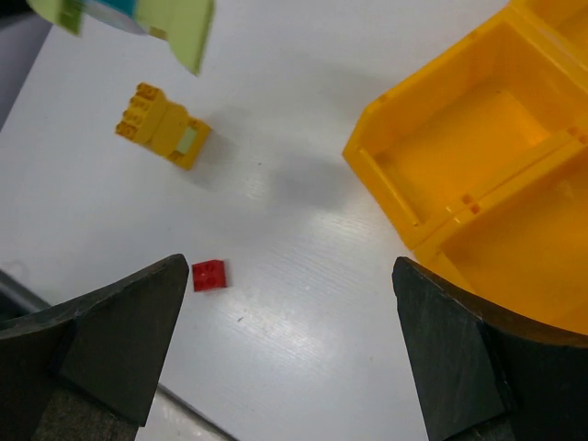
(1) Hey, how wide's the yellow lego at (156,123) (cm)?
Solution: Best guess: 5.7 cm.
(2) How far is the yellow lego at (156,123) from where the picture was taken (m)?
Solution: Somewhere near 0.388 m.
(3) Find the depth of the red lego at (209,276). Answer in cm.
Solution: I'd estimate 40.2 cm.
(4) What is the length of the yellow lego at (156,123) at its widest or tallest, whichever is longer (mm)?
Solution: 96 mm, roughly.
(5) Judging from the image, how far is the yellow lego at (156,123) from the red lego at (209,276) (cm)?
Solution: approx 17.6 cm
